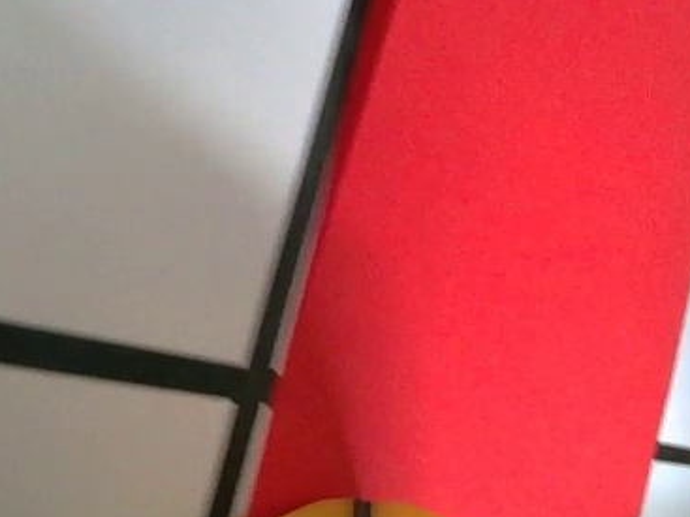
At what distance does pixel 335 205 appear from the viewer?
0.088 metres

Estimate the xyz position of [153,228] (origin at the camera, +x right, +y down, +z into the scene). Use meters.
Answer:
(-0.019, -0.003, 0.074)

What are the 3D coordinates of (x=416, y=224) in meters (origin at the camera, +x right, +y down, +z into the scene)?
(0.009, -0.004, 0.097)

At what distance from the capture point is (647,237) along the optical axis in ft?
0.448

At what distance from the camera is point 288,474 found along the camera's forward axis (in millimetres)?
88

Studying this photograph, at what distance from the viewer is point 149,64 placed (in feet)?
0.234

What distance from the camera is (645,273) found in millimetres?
138

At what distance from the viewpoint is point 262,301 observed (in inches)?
3.27

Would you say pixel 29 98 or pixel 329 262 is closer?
pixel 29 98

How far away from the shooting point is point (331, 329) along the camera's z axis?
0.295ft

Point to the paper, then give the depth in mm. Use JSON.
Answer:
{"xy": [523, 188], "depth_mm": 111}

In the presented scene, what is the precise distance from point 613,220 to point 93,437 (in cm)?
9.4

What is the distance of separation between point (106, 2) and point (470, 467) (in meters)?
0.080

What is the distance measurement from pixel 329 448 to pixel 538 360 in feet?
0.141

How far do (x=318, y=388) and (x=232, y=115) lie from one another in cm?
3.4

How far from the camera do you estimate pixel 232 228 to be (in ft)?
0.261

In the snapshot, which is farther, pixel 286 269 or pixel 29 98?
pixel 286 269
